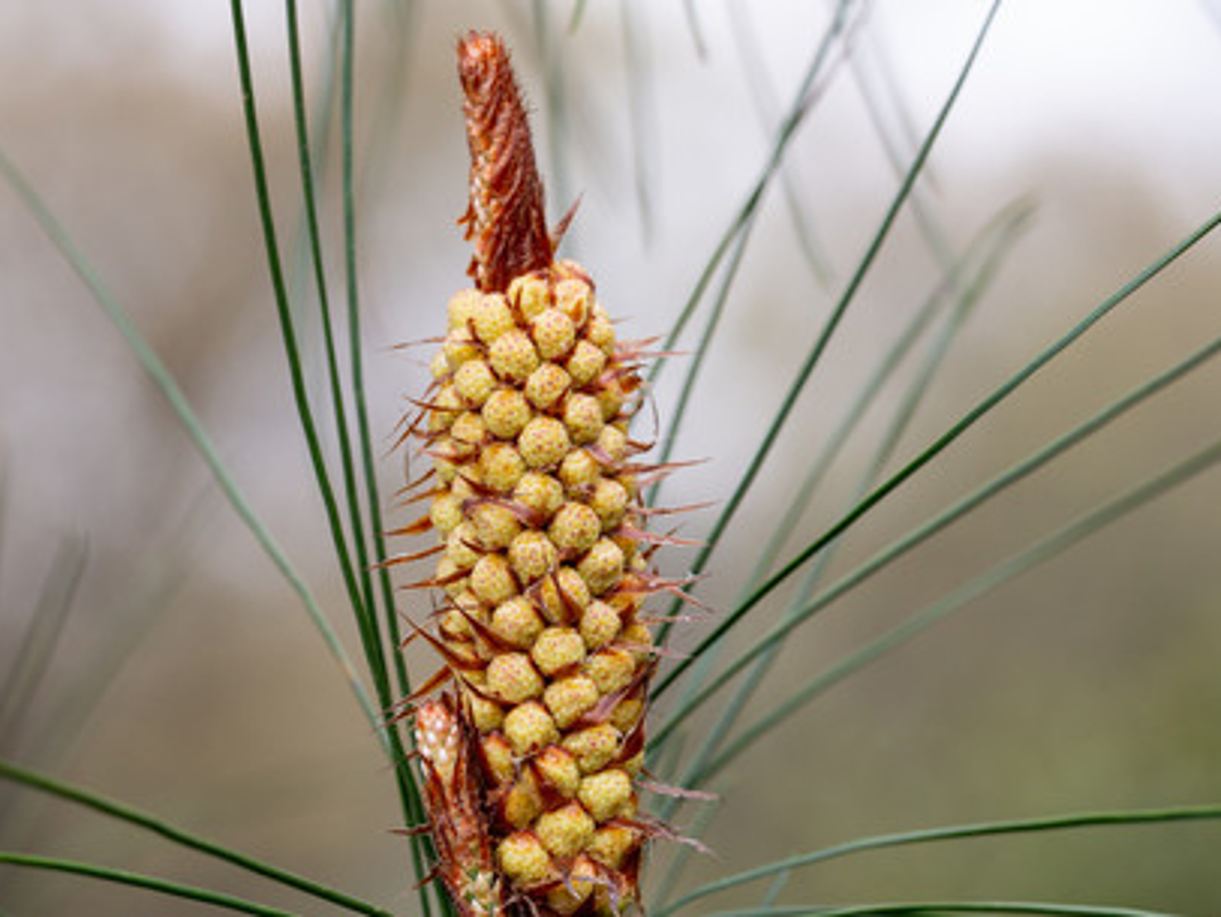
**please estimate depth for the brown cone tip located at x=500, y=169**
around 217 millimeters

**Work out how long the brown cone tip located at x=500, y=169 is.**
around 26 millimeters

